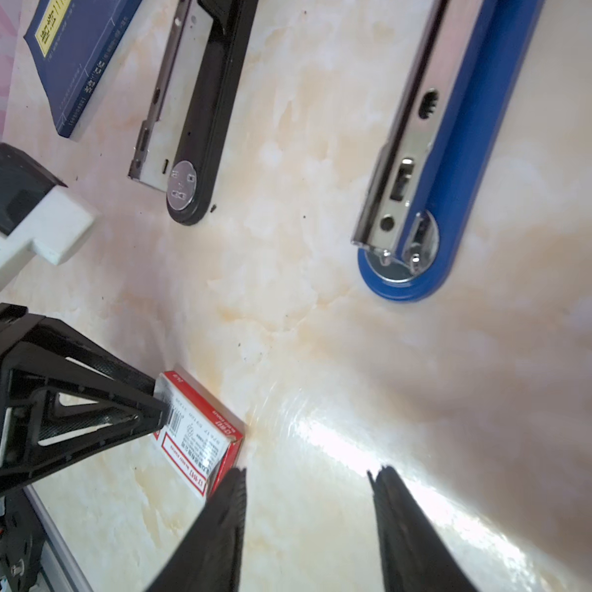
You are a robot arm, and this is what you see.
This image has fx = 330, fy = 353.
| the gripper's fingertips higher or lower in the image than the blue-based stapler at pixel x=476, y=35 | lower |
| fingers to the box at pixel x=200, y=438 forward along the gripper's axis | 0.069 m |
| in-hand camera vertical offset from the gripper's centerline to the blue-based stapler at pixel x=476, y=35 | up: 0.109 m |
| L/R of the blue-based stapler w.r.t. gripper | right |
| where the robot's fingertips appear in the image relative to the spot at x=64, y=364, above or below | below |
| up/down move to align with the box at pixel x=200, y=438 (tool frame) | down: 0.060 m |
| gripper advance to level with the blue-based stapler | 0.064 m |
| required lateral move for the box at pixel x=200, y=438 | left |
